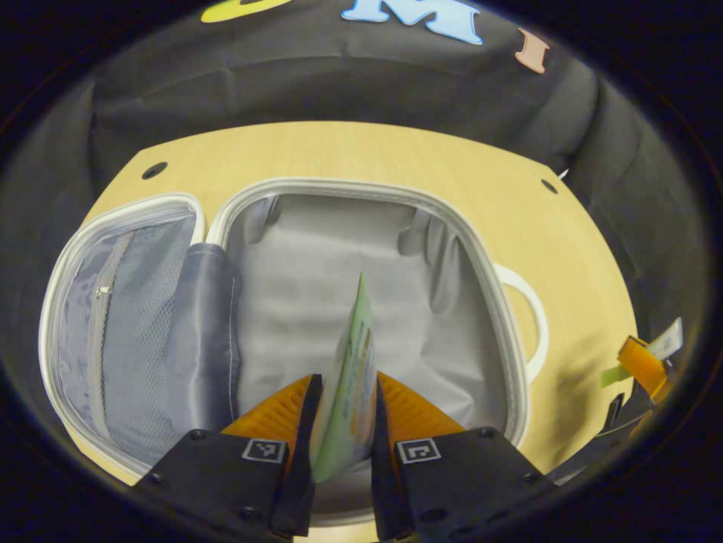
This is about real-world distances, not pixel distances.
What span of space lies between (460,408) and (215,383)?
0.204m

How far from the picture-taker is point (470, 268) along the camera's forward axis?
0.211 meters

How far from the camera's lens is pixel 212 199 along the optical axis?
0.291 meters

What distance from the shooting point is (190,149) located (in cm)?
37.2

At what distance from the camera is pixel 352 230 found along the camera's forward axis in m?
0.248

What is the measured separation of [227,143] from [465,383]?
0.615 meters

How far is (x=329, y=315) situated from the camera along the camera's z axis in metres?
0.215

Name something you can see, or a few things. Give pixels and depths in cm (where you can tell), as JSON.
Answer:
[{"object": "green tube", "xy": [349, 392]}, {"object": "open suitcase", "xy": [345, 188], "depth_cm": 21.2}]

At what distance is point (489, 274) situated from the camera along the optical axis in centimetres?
19.0

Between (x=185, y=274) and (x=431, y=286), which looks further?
(x=431, y=286)

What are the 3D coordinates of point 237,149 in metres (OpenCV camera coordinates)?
(-0.244, -0.281, 0.375)

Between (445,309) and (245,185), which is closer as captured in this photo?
(445,309)

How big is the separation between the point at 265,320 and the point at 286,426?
0.140 m

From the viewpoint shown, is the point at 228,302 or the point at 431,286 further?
the point at 431,286

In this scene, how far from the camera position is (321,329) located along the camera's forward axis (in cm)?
20.7

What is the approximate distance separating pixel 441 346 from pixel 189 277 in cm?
22.7

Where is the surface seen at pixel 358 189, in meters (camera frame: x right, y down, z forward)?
(-0.002, -0.087, 0.213)

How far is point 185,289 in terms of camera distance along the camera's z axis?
0.137 meters
